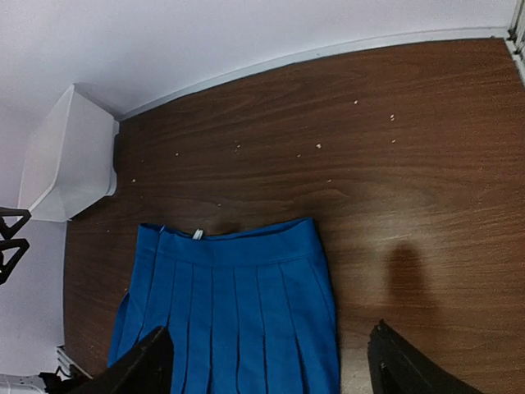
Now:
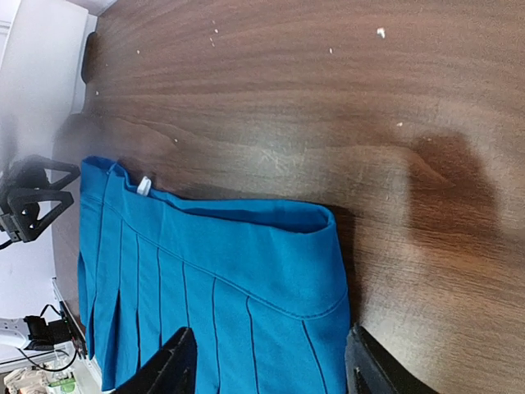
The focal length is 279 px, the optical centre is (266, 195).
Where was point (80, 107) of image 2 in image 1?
[113, 191]
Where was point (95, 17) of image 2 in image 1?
[118, 123]
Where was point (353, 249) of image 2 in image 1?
[320, 232]
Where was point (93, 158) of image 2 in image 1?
[145, 224]
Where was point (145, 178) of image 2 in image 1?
[198, 229]
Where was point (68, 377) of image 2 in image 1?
out of view
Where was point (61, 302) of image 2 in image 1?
[72, 365]
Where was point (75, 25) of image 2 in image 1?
[107, 127]
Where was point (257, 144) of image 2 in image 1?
[270, 199]
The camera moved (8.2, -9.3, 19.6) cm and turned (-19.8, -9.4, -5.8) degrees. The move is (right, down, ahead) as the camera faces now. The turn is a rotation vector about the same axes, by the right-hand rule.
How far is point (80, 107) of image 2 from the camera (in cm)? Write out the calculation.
In image 1: (113, 191)
Lens distortion: too large to triangulate
Depth by eye ~ 40.8 cm
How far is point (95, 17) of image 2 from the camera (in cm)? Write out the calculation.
In image 1: (118, 123)
Lens distortion: too large to triangulate
Depth by eye ~ 40.5 cm
